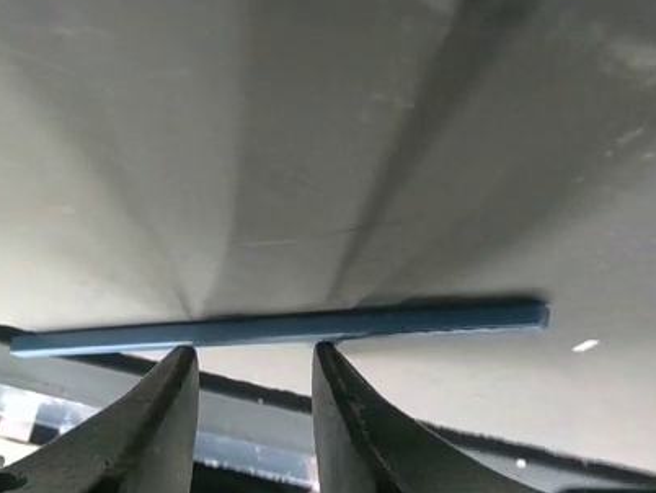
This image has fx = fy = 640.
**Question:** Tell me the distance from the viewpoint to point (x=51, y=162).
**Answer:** 3.1 inches

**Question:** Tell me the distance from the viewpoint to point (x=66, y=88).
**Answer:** 2.5 inches

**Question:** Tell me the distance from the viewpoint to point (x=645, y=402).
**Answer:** 5.6 inches

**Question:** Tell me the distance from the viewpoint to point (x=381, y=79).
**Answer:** 2.1 inches

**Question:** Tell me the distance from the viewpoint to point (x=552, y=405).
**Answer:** 6.5 inches

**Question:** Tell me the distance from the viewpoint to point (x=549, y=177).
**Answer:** 2.5 inches

